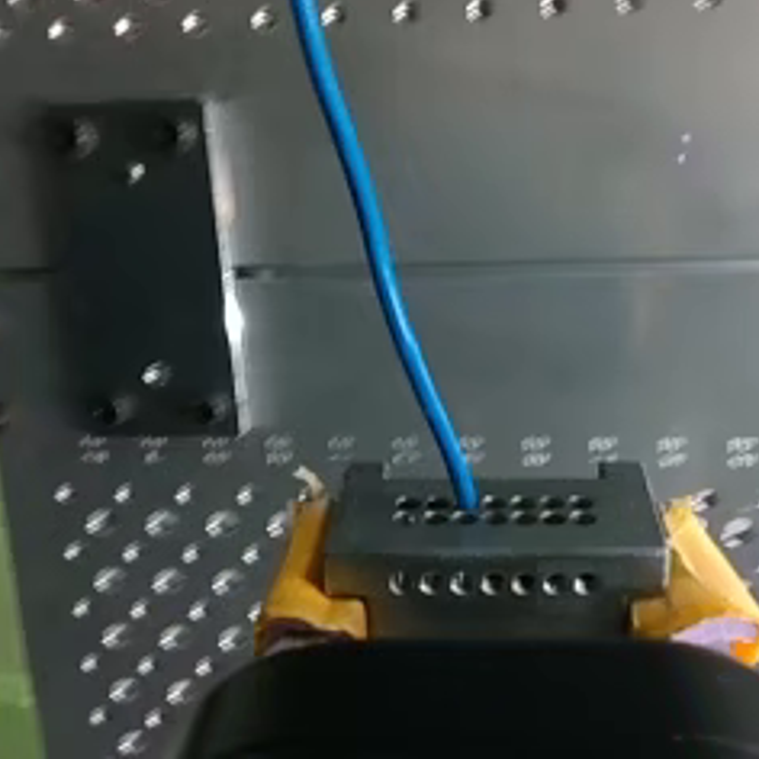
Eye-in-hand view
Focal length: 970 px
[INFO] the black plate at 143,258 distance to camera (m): 0.29
